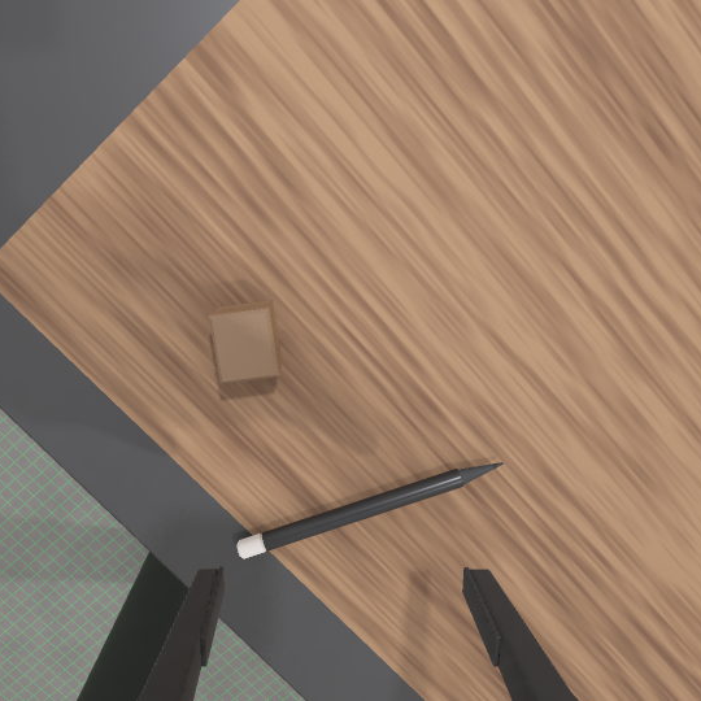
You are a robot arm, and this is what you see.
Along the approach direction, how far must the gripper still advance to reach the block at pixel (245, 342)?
37 millimeters ahead.
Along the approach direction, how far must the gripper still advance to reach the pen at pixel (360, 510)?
56 millimeters ahead.
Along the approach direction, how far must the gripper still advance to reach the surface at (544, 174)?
63 millimeters ahead.
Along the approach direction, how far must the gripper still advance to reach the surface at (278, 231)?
63 millimeters ahead.
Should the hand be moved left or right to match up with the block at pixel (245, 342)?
Left for the block at pixel (245, 342).
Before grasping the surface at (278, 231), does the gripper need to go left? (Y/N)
Y
